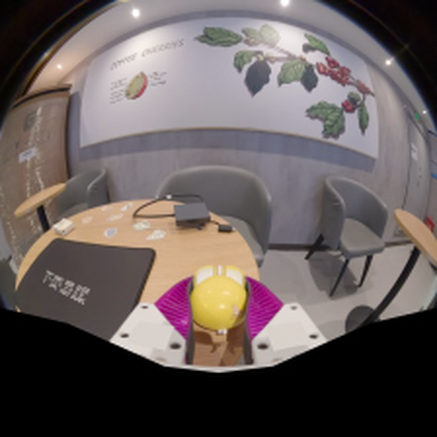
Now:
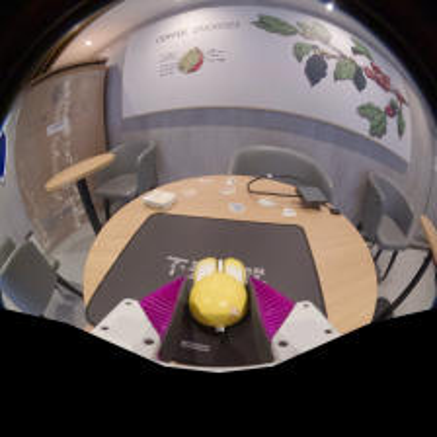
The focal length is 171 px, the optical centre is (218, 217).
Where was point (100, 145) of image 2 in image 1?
[62, 173]
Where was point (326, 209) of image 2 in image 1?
[214, 227]
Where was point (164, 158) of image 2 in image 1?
[116, 186]
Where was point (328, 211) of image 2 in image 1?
[215, 230]
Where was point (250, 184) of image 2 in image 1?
[143, 207]
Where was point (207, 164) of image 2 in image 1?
[154, 190]
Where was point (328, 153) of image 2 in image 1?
[275, 164]
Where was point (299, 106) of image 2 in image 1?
[239, 119]
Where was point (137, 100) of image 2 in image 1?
[91, 129]
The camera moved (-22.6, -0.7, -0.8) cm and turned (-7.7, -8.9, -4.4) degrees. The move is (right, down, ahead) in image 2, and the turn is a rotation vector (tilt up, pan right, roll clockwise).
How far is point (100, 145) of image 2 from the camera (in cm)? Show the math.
Same point in image 1: (62, 173)
Lens distortion: too large to triangulate
Depth by eye ≈ 143.3 cm
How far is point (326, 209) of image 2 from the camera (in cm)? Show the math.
Same point in image 1: (214, 227)
Lens distortion: too large to triangulate
Depth by eye ≈ 37.3 cm
